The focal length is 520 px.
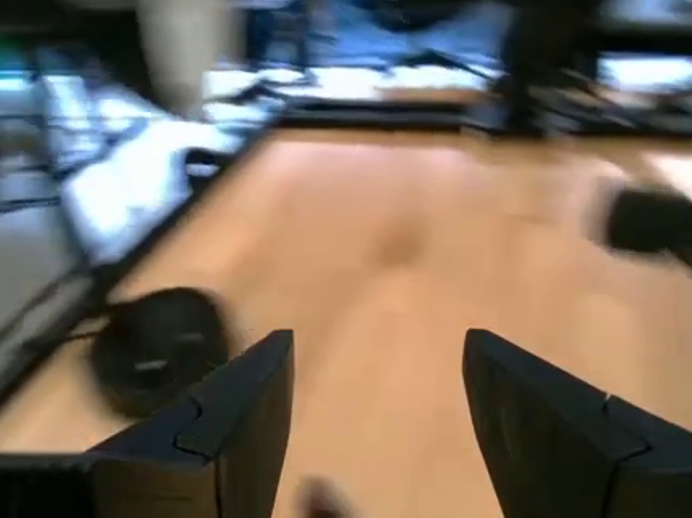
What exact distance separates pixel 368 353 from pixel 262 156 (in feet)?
1.319

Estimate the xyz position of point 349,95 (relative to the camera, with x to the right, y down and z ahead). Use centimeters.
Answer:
(0.5, -26.1, 83.1)

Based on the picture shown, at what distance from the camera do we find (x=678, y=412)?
36.0 centimetres

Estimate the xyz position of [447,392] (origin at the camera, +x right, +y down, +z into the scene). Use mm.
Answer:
(76, 101, 393)

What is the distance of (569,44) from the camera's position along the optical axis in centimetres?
60.3

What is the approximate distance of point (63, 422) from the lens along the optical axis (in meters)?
0.402

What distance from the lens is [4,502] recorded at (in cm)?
3.5

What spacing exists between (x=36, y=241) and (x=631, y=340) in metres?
2.446

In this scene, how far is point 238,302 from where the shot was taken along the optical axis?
1.626 feet

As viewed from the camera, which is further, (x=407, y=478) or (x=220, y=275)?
(x=220, y=275)

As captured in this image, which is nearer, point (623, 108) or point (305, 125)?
point (623, 108)

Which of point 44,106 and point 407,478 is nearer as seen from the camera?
point 44,106

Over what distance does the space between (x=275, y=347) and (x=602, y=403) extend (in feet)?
0.178

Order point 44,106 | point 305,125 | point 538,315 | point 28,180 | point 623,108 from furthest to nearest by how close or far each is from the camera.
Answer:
point 28,180 → point 305,125 → point 623,108 → point 538,315 → point 44,106

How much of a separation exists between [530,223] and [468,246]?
2.96 inches

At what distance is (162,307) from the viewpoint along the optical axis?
45.2 cm

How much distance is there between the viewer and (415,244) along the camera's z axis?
53.8cm

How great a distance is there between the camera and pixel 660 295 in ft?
1.470

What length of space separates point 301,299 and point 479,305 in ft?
0.534

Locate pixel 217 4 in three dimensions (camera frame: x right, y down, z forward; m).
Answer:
(-0.077, -0.153, 0.311)

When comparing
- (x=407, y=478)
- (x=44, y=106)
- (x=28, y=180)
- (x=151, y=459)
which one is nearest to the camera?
(x=151, y=459)

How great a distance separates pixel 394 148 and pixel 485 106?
149mm

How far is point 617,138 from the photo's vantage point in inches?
26.18
